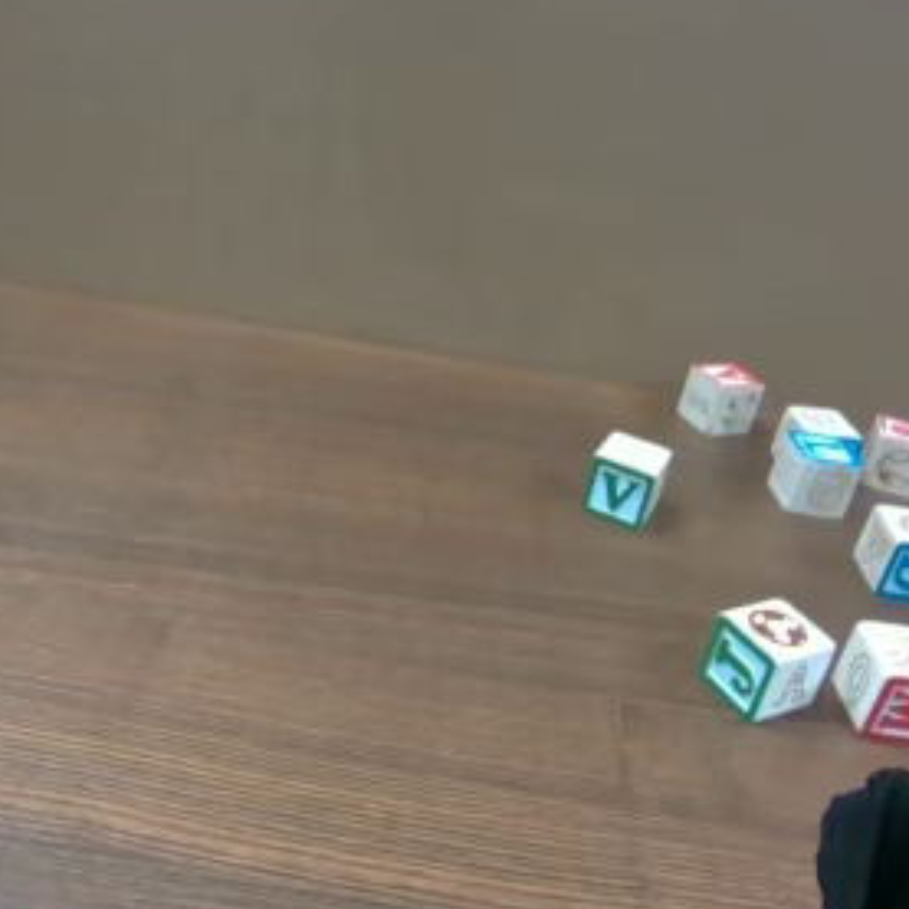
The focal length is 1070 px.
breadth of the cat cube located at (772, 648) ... 4.5 cm
